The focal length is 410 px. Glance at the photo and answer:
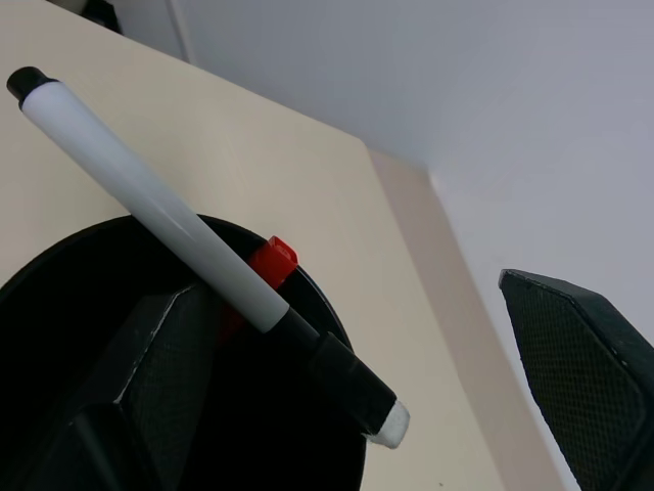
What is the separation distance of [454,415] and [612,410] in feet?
1.213

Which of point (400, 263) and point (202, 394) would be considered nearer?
point (202, 394)

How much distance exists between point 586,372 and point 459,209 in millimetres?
567

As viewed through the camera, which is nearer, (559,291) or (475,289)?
(559,291)

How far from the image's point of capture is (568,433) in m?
0.073

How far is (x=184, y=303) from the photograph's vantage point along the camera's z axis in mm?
81

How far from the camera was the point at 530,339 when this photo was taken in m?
0.086

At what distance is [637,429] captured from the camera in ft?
0.196

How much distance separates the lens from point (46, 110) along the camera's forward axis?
0.271ft

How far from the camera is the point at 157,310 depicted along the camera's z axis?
0.238 feet

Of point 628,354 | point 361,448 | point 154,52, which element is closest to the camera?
point 628,354

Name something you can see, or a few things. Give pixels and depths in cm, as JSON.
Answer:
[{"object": "black cap", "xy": [30, 83], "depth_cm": 8.3}]

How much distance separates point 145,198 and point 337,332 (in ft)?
0.228

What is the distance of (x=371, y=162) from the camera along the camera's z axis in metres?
0.514

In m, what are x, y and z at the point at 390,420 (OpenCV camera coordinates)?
(0.016, 0.043, 0.100)

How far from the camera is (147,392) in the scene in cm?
6.2

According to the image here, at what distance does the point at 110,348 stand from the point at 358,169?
0.429 metres

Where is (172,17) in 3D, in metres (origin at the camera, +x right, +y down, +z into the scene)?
(-0.384, -0.567, 0.976)
